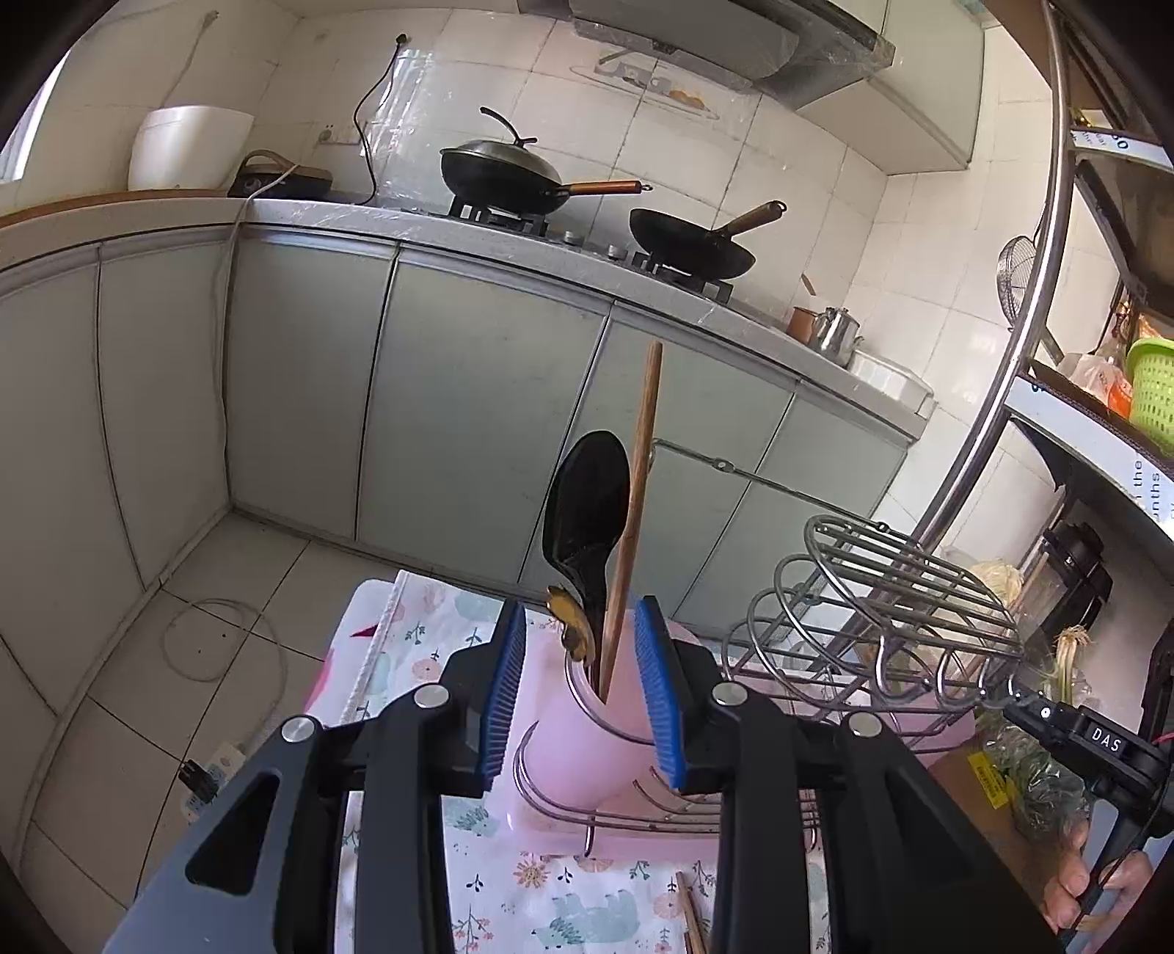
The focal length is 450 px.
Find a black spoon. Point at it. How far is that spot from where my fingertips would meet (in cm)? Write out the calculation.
Where the fingertips would meet: at (582, 615), depth ≈ 13.1 cm
Black spoon: at (585, 518), depth ≈ 14.2 cm
Ahead = object depth - fingertip depth = 14.2 - 13.1 = 1.1 cm
Right of the fingertips ≈ 0.1 cm
Down from the fingertips ≈ -2.8 cm
Straight-line distance = √(ahead² + right² + down²) = √(1.1² + 0.1² + (-2.8)²) = 3.0 cm
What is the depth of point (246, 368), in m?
0.722
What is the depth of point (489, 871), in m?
0.194
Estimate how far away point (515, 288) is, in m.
0.698
